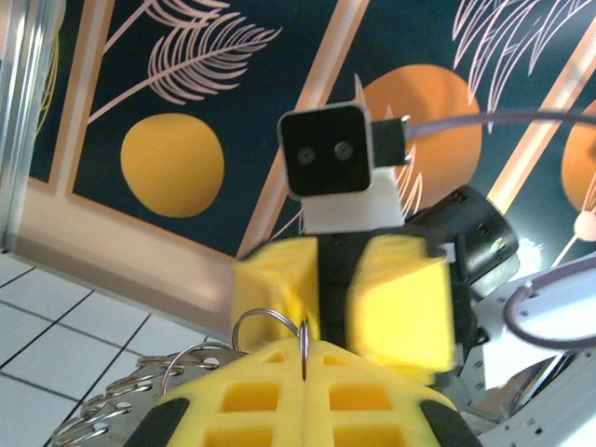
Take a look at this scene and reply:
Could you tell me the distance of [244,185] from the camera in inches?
24.69

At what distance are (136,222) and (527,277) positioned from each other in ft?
1.95

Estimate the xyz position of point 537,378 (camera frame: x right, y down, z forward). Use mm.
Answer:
(453, 287, 683)

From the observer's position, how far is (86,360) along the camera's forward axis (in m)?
0.48

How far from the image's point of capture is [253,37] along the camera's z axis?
1.816 feet

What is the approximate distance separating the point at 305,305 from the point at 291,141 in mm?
87

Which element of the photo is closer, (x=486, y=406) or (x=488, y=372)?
(x=488, y=372)

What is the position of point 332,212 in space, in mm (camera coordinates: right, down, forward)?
(19, -7, 190)

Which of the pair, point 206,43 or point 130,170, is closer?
point 206,43

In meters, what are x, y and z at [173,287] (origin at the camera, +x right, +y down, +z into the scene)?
(-0.230, 0.116, 0.689)

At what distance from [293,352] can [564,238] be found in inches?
28.29

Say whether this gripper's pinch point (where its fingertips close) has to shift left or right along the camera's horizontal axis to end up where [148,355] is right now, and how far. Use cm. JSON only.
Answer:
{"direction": "left", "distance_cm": 21.5}

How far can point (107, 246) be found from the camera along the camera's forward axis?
670 mm

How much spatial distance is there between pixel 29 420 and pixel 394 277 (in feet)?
1.51

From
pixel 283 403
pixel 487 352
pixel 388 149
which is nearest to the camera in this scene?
pixel 283 403

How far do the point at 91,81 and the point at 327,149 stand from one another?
563 mm

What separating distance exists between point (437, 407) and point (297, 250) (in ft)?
0.30

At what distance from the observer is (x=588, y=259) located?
0.30m

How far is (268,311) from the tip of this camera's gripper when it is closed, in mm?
16

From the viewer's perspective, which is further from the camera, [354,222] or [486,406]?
[486,406]

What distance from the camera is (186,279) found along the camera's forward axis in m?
0.68

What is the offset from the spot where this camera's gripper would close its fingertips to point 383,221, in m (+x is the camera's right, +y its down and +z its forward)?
(0.042, -0.036, 0.091)

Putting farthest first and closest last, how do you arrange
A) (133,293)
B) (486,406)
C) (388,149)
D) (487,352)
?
1. (486,406)
2. (133,293)
3. (487,352)
4. (388,149)

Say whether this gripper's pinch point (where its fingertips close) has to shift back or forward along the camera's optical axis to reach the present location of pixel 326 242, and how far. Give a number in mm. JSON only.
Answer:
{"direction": "forward", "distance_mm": 84}

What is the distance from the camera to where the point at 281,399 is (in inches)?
2.55

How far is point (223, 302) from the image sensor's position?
27.41 inches

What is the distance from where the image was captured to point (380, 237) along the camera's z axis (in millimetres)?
151
